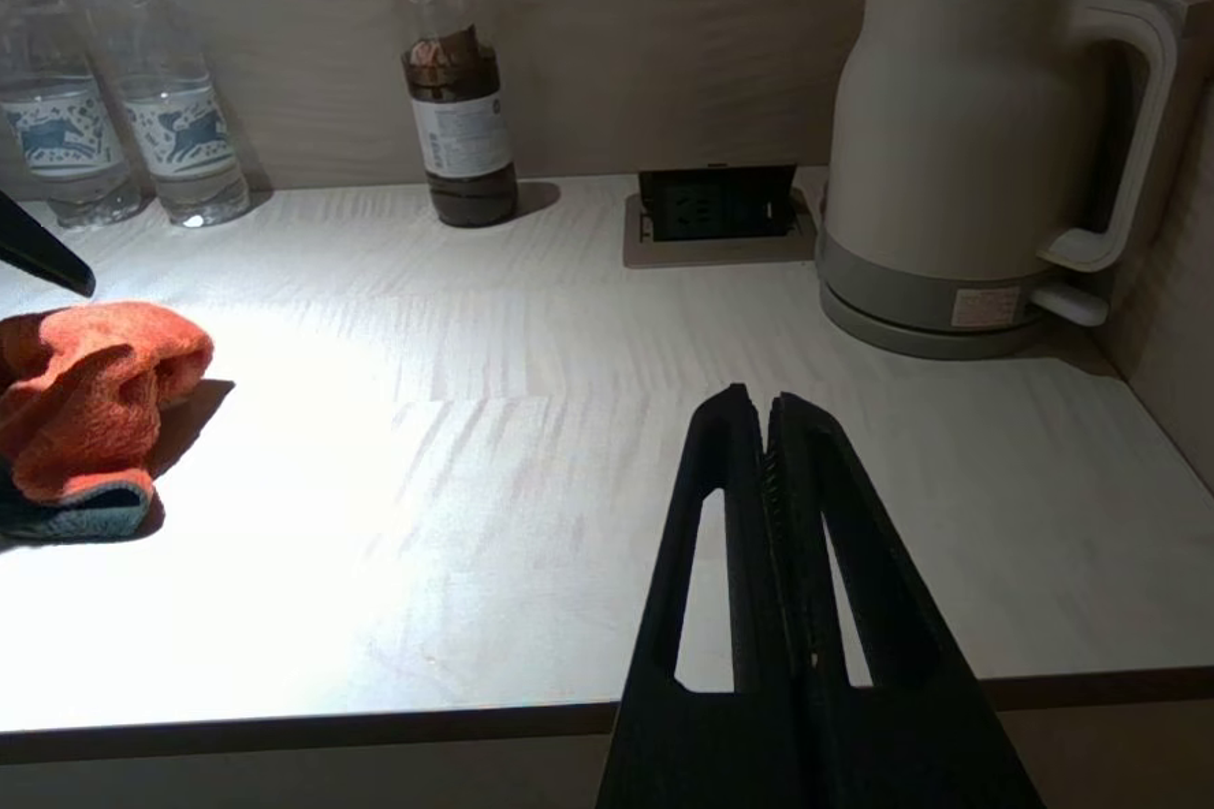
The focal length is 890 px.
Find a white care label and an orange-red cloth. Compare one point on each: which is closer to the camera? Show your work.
White care label: pixel (462, 133), depth ≈ 61.2 cm
Orange-red cloth: pixel (74, 372), depth ≈ 40.4 cm
Comparison: 40.4 < 61.2
Answer: orange-red cloth
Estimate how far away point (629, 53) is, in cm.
67.4
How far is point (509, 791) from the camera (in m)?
0.343
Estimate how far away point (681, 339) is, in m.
0.523
